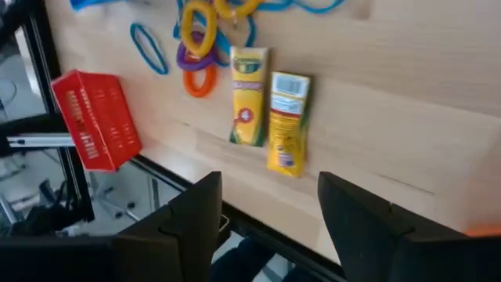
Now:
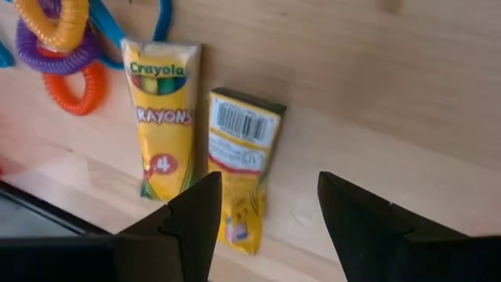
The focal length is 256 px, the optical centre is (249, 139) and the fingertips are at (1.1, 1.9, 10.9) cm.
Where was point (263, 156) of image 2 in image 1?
[301, 103]
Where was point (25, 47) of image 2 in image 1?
[179, 58]
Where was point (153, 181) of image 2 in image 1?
[239, 127]
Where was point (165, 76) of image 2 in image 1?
[250, 63]
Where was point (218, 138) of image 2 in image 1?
[276, 96]
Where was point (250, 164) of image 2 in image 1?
[294, 109]
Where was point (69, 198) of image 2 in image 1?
[178, 161]
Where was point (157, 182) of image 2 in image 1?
[241, 128]
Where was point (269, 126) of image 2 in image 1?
[304, 84]
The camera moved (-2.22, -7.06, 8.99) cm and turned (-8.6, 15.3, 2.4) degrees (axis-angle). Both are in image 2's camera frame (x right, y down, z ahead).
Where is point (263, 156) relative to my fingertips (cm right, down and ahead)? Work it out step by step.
In image 1: (301, 103)
Lens distortion: small
Without the rotation = (301, 103) rotated by (8.6, -15.3, -2.4) degrees = (230, 63)
Shift in y = 63 − 156 = -93 px
Pixels from centre = 63 − 139 = -76 px
Depth = (focal length × move down − pixels from centre × move ahead) / shift = (256 × (-7.06) − (-76) × 8.99) / (-93) = (-1807.36 − (-683.24)) / (-93) = -1124.12 / (-93) = 12.1 cm
Right of the camera = (x − centre x) × depth / focal length = (263 − 249) × 12.1 / 256 = 0.7 cm
Down from the camera = (y − centre y) × depth / focal length = (156 − 139) × 12.1 / 256 = 0.8 cm
From the fingertips = (right, down, depth) − fingertips = (0.7, 0.8, 12.1) − (1.1, 1.9, 10.9) = (-0.4, -1.1, 1.2) cm
Is that point where the fingertips would close? no
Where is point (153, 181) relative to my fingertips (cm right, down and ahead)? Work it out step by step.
In image 1: (239, 127)
Lens distortion: small
Without the rotation = (239, 127) rotated by (8.6, -15.3, -2.4) degrees = (166, 88)
Shift in y = 88 − 181 = -93 px
Pixels from centre = 88 − 139 = -51 px
Depth = (focal length × move down − pixels from centre × move ahead) / shift = (256 × (-7.06) − (-51) × 8.99) / (-93) = (-1807.36 − (-458.49)) / (-93) = -1348.87 / (-93) = 14.5 cm
Right of the camera = (x − centre x) × depth / focal length = (153 − 249) × 14.5 / 256 = -5.4 cm
Down from the camera = (y − centre y) × depth / focal length = (181 − 139) × 14.5 / 256 = 2.4 cm
From the fingertips = (right, down, depth) − fingertips = (-5.4, 2.4, 14.5) − (1.1, 1.9, 10.9) = (-6.5, 0.5, 3.6) cm
Is that point where the fingertips would close? no
